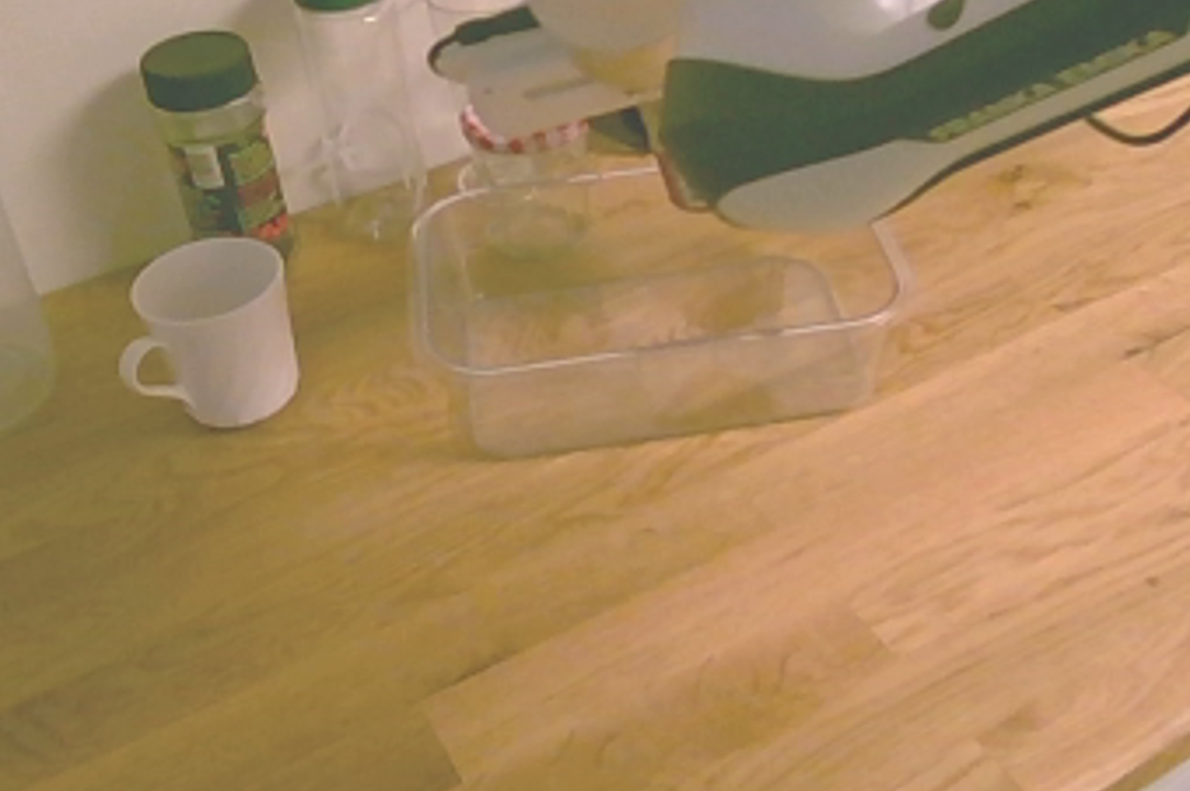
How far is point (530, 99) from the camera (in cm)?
66.1
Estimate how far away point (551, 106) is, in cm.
67.3
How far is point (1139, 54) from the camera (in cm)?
38.2
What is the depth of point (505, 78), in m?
0.63
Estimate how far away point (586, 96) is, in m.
0.67
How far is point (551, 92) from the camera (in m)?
0.66
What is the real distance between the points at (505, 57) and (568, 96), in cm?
4.6
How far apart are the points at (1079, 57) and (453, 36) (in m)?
0.32
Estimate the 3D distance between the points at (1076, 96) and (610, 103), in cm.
31.3
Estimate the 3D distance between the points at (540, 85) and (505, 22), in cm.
4.6
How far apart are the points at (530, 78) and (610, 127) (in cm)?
10.3
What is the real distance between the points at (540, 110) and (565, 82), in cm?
2.6
